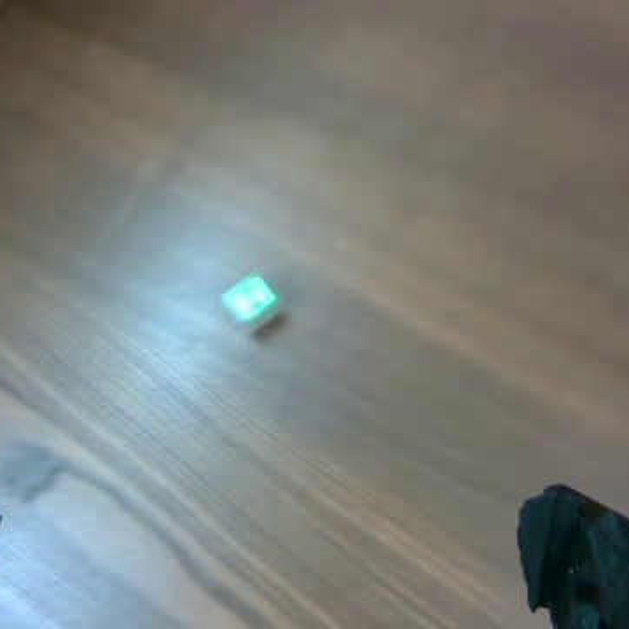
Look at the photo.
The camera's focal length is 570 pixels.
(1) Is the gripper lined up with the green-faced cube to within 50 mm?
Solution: no
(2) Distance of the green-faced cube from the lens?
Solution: Looks like 429 mm.
